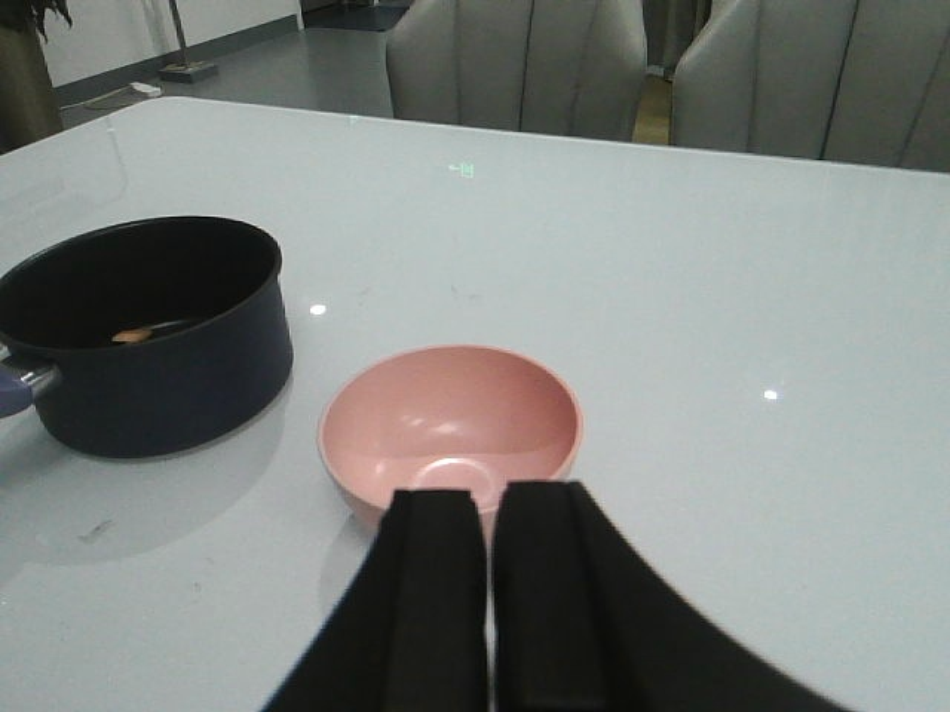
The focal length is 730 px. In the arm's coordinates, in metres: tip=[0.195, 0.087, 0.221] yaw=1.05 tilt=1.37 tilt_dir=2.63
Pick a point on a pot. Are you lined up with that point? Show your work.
Pot: at (180, 334)
Where the gripper would land if it went straight down: (488, 539)
Error right in the image ~ -0.170 m
Error up in the image ~ 0.254 m
Image right, in the arm's axes = (cos(yaw), sin(yaw)) = (cos(1.05), sin(1.05)) = (0.498, 0.867)
Image up, in the arm's axes = (-sin(yaw), cos(yaw)) = (-0.867, 0.498)
Move = error right * image right + error up * image up = -0.170 * (0.498, 0.867) + 0.254 * (-0.867, 0.498) = (-0.305, -0.021) m
Goal = tip + move = (0.195, 0.087) + (-0.305, -0.021) = (-0.110, 0.066) m
Length of the move = sqrt((-0.305)**2 + (-0.021)**2) = 0.306 m
Lined up (within 0.02 m)? 0.306 >= 0.02, so no
